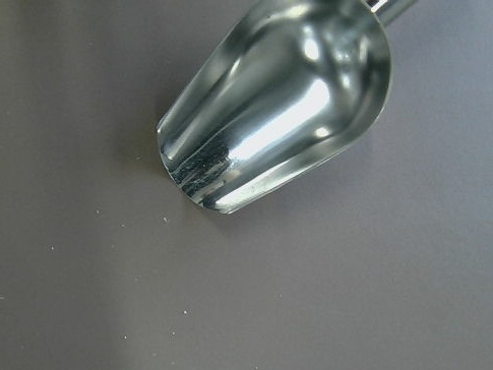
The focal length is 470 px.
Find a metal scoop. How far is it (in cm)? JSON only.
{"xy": [294, 83], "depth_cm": 27.7}
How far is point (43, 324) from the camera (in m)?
0.308
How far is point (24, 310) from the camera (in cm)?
30.7
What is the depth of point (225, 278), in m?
0.313
